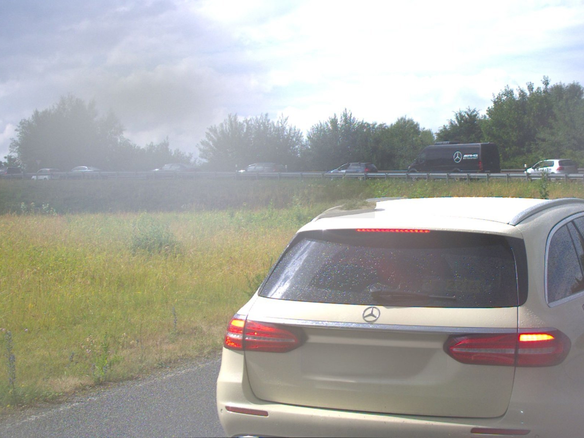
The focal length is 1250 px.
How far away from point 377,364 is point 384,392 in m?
0.13

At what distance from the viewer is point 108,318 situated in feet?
49.4

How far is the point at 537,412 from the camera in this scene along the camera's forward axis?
205 inches

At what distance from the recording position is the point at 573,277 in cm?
566

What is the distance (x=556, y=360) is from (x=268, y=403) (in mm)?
1309

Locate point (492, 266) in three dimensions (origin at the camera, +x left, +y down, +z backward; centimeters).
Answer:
(-88, 21, -553)

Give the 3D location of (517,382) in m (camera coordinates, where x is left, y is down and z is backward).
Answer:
(-0.94, 0.68, -5.25)

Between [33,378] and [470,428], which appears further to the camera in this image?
[33,378]

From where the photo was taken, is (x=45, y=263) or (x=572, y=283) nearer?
(x=572, y=283)

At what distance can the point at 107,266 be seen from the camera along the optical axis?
20191 mm

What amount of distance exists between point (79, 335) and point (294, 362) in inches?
331

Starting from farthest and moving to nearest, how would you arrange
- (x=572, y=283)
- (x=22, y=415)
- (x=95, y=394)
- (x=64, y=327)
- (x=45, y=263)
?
(x=45, y=263) → (x=64, y=327) → (x=95, y=394) → (x=22, y=415) → (x=572, y=283)

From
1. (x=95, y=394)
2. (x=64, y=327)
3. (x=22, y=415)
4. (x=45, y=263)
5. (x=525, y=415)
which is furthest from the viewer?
(x=45, y=263)

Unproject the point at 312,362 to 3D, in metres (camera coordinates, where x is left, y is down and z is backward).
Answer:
(-0.09, 0.64, -5.59)

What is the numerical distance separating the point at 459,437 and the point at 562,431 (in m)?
0.43

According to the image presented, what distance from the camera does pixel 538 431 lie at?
5202 mm

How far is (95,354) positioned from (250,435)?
6.72 m

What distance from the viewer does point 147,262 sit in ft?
72.2

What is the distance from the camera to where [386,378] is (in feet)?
18.2

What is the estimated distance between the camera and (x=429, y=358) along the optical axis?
5.42m

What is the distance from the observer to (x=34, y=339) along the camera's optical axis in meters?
13.6

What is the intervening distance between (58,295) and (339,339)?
12116 mm

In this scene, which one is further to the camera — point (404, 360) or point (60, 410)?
point (60, 410)
